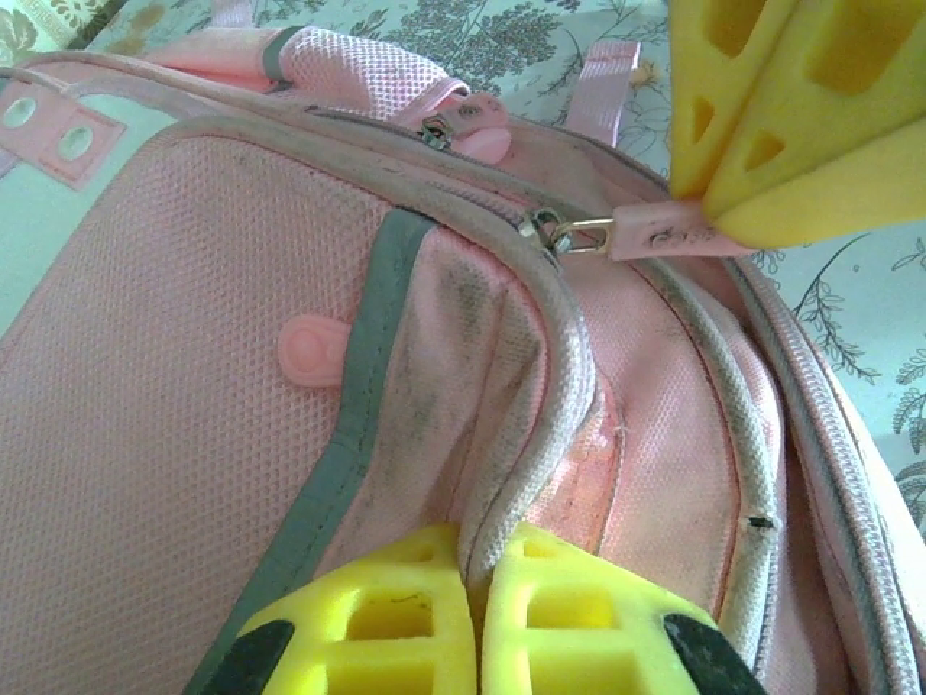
Input: Suppose you trimmed away the right half of the picture. Would most of the smooth grey trim strip seen at (310, 524) remain?
(A) no
(B) yes
Output: B
Input: If this photo were printed mirror-reversed across a two-page spread, which page would the smooth grey trim strip seen at (310, 524) be on, right or left?
(A) left
(B) right
Output: B
